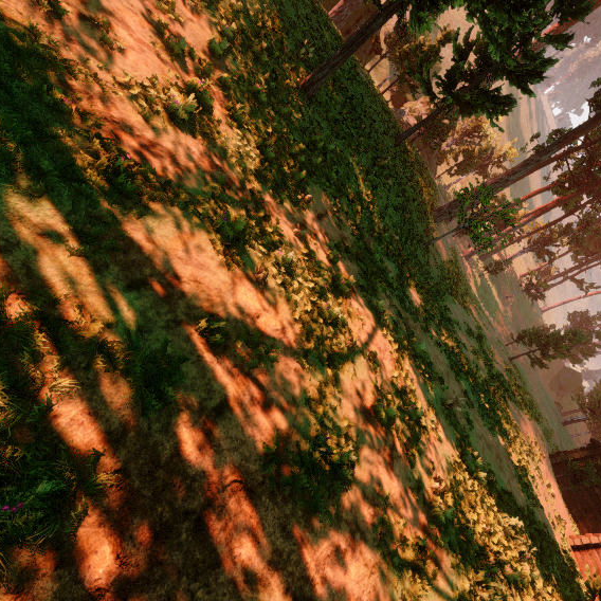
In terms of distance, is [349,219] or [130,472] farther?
[349,219]

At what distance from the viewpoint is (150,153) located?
6.25 meters

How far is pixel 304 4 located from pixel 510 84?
40.6 ft

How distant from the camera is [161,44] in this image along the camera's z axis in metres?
7.98

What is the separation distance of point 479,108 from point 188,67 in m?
20.1

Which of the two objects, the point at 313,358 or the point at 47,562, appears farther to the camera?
the point at 313,358

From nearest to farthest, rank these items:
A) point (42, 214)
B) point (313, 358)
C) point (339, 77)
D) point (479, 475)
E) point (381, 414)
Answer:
point (42, 214) < point (313, 358) < point (381, 414) < point (479, 475) < point (339, 77)

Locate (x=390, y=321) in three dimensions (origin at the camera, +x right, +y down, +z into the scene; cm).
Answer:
(307, 70, 1144)

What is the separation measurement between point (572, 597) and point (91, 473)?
18.1 metres

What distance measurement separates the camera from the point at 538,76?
18.3m

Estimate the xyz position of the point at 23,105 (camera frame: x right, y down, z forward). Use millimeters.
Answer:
(-3836, -2707, 4670)

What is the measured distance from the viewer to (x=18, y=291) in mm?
3539

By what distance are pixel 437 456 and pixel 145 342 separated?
8.79 meters

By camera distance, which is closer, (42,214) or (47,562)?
(47,562)

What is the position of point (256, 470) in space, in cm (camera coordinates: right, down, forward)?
(-62, 240, 481)

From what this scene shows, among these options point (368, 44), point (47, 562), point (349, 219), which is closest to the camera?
point (47, 562)

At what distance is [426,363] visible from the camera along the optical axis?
1243cm

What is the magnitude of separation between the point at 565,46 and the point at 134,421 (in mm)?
26291

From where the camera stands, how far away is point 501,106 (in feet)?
60.7

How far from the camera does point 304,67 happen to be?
1502 centimetres

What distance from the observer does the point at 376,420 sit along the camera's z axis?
25.8 feet

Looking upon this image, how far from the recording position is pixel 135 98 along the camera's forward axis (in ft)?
21.7

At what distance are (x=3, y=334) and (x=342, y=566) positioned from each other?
5438mm
